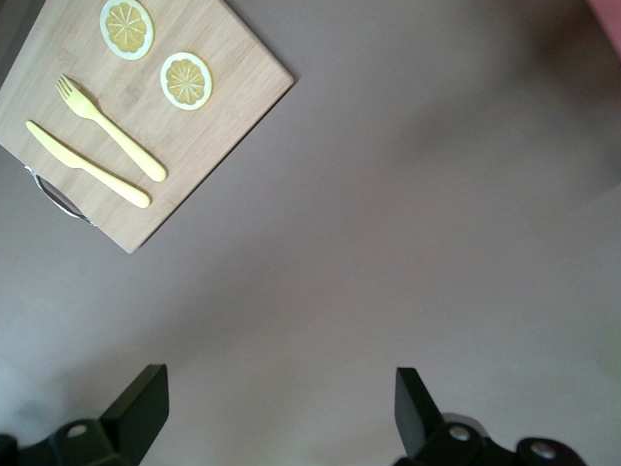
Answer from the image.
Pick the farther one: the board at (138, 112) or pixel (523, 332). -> pixel (523, 332)
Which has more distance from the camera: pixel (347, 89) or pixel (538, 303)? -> pixel (538, 303)
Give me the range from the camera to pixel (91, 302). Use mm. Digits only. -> 612
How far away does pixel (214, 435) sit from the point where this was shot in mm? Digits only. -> 720
